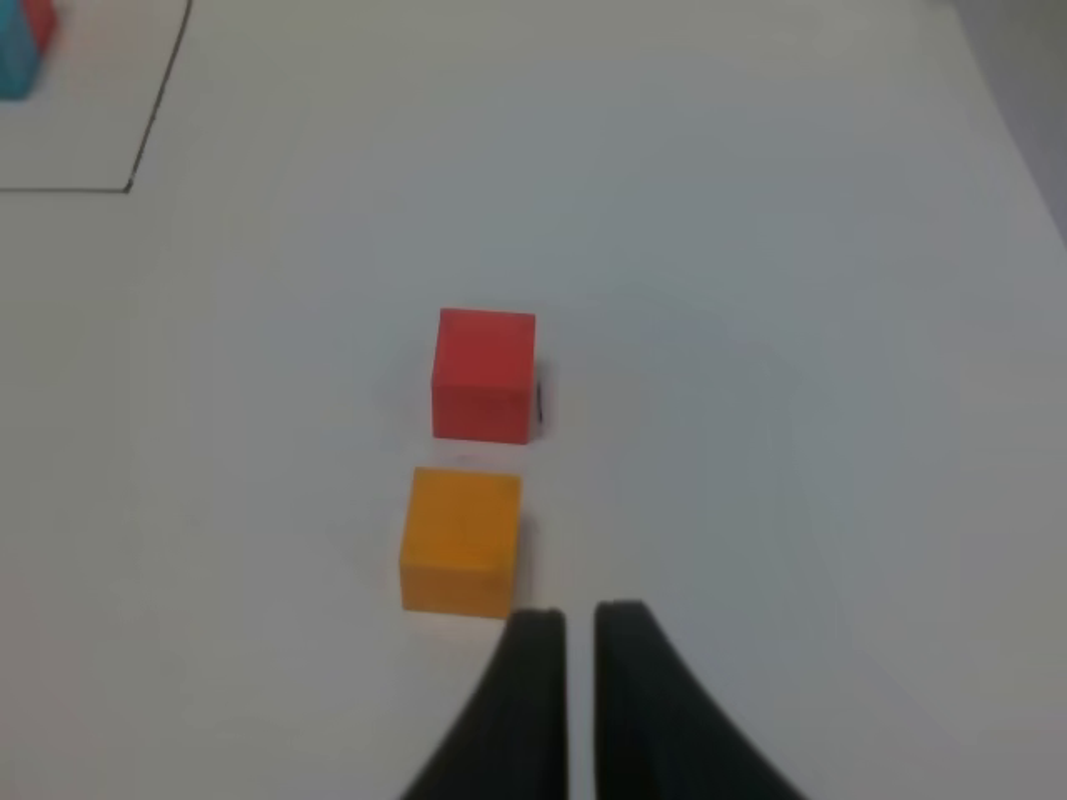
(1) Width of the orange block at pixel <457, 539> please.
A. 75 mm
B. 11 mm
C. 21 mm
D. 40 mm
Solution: D
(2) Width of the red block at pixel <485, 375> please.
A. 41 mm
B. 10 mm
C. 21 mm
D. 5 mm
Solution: A
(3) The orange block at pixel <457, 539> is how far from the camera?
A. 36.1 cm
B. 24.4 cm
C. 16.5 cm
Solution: A
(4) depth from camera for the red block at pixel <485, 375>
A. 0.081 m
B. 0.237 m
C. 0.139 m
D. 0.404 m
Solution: D
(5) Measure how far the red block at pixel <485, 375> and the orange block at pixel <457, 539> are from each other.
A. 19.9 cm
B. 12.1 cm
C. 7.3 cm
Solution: C
